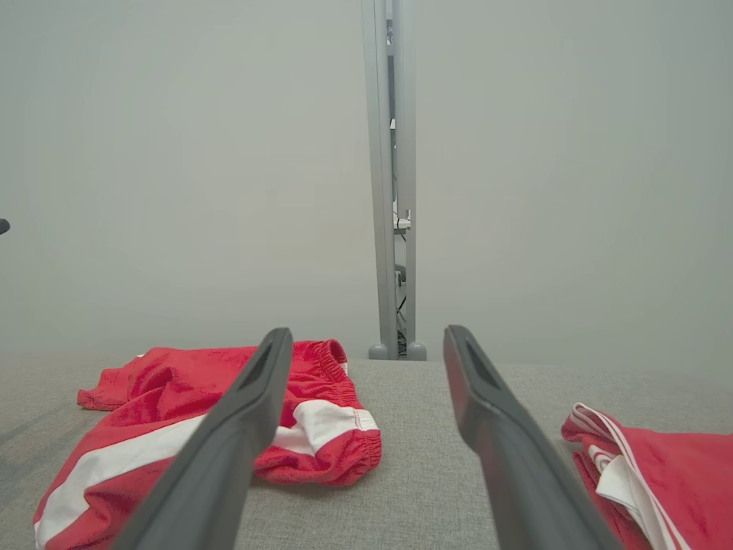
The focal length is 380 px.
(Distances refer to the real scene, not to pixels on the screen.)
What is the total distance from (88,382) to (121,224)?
39.6 cm

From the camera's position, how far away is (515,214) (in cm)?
64.1

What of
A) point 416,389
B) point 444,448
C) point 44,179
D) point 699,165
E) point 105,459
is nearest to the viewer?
point 105,459

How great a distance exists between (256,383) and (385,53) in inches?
25.58

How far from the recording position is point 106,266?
76.2 cm

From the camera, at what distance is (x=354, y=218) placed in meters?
0.678

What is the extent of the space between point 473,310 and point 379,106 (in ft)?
1.303

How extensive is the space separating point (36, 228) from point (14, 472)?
0.659 metres

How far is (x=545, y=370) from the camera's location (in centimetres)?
41.7

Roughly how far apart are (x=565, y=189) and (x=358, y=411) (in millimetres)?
524

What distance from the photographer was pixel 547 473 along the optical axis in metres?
0.064

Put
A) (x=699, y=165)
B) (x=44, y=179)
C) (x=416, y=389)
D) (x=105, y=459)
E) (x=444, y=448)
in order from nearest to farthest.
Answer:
(x=105, y=459), (x=444, y=448), (x=416, y=389), (x=699, y=165), (x=44, y=179)

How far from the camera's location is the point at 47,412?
0.383 meters

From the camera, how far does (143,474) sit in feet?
0.752

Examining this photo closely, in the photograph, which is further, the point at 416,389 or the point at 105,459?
the point at 416,389

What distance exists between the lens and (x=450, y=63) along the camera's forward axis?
1.945 feet

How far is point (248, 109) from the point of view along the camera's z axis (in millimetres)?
645

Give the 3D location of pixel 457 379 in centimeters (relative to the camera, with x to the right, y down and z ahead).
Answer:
(2.2, 2.5, 9.2)

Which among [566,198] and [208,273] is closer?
[566,198]

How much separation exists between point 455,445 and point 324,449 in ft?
0.366

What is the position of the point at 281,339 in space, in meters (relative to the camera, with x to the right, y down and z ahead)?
(-0.023, 0.017, 0.101)

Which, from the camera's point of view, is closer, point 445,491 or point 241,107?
point 445,491

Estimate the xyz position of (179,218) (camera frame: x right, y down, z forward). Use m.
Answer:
(-0.360, -0.109, 0.715)
